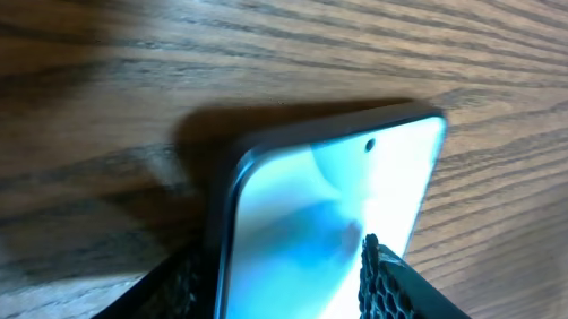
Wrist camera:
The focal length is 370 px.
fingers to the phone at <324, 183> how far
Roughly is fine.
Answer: approximately 1 inch
